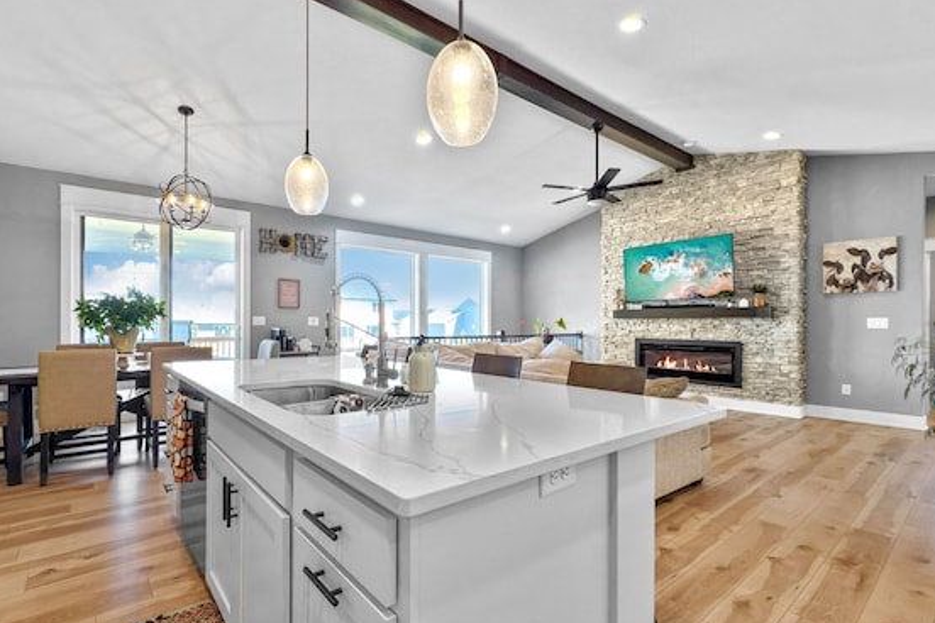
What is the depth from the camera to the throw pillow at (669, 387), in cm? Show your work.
Edge pixels: (644, 387), (687, 387)
Actual size parallel to the image plane ≈ 27.8 cm
Size in pixels = 687 − 644 = 43 px
Focal length ≈ 470 px
Distance = focal length × actual size ÷ size in pixels = 470 × 27.8 ÷ 43 = 303.9 cm
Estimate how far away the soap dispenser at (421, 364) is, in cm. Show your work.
Edge pixels: (421, 335), (421, 393)
Actual size parallel to the image plane ≈ 20.7 cm
Size in pixels = 393 − 335 = 58 px
Distance = focal length × actual size ÷ size in pixels = 470 × 20.7 ÷ 58 = 167.7 cm
